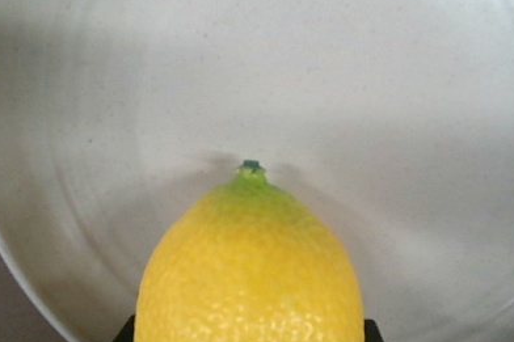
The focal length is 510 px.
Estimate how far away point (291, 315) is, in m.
0.116
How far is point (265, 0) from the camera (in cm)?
15.6
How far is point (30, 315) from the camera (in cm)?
17.2
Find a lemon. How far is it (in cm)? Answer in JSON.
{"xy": [249, 338], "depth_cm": 11.3}
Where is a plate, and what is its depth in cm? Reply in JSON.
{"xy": [445, 37], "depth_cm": 16.0}
